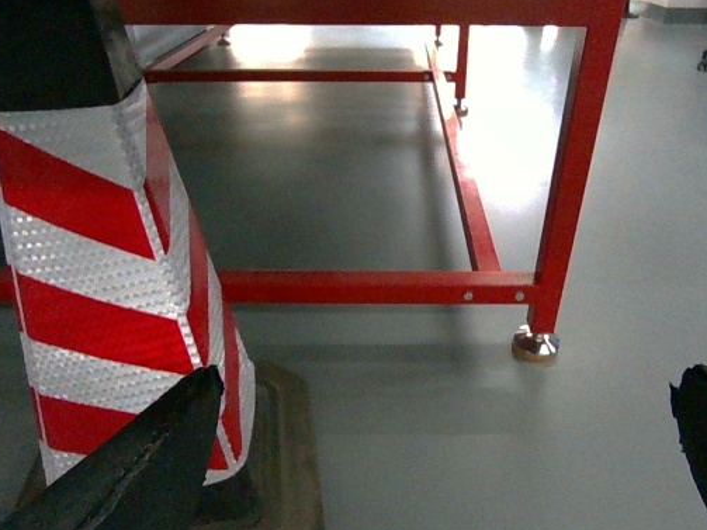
Need the closer of the spot at (114, 287) and the spot at (191, 470) to the camera. Answer in a sentence.
Answer: The spot at (191, 470) sits closer.
In this picture, how far from the camera is the spot at (297, 374)? Answer in cm. Tell me briefly.
Answer: Estimated at 90.7 cm.
Estimate depth: the spot at (516, 398). Answer in cm. Tell me briefly.
Answer: Depth: 84.3 cm.
How far does the camera sit from the spot at (54, 466)? Answer in cm. Answer in a sentence.
Answer: It's roughly 58.8 cm from the lens.
Work out how far the spot at (436, 166) is from the camera's viewpoint. Answer in cm. Answer in a sentence.
Answer: It's roughly 161.2 cm from the lens.
Work out how far the spot at (516, 398) is from the spot at (114, 287). Answer in cm. Tell me briefly.
Answer: Roughly 59.4 cm in a straight line.
